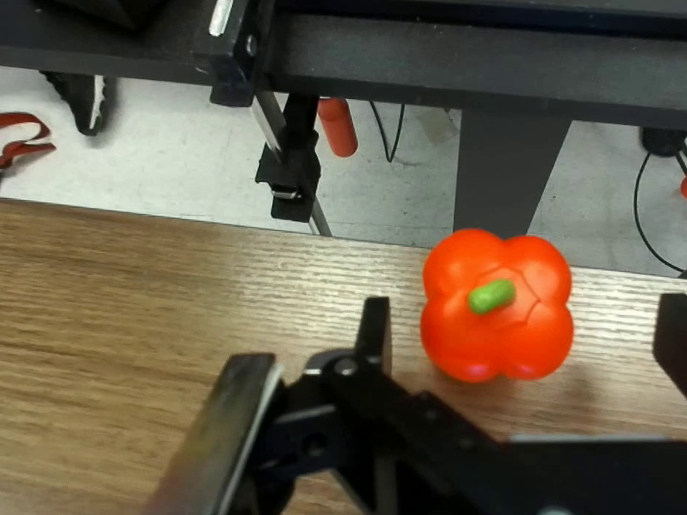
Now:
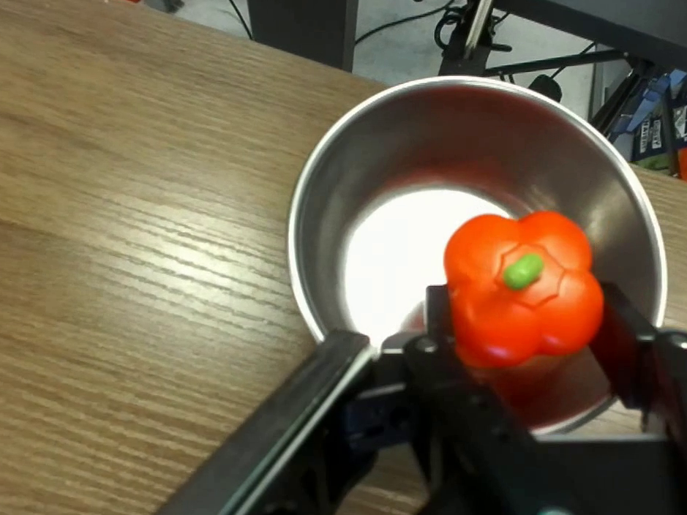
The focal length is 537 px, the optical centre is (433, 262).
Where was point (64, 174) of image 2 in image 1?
hidden
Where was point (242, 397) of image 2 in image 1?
out of view
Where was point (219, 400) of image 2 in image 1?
out of view
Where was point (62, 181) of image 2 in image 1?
hidden
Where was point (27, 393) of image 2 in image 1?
out of view
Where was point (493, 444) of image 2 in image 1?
on the gripper
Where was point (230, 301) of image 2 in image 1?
out of view
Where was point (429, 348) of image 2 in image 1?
on the gripper
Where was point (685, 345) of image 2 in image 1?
on the gripper
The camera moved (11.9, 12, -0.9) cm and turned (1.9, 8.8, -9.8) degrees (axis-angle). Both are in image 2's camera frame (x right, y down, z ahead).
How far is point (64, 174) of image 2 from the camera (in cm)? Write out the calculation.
In image 1: hidden, so can't triangulate
Depth ≈ 20.2 cm
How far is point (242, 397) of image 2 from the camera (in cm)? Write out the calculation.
In image 1: out of view, so can't triangulate
Depth ≈ 18.7 cm
